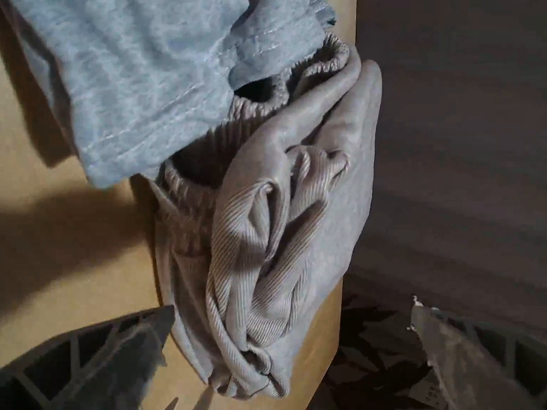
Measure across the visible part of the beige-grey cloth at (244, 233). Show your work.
Actual size ≈ 23.3 cm
Opposite edges: (186, 356), (337, 38)
Size in pixels = √((337 - 186)² + (356 - 38)²) = 352 px
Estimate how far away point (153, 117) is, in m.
0.108
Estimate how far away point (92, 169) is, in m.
0.100
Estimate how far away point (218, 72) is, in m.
0.135
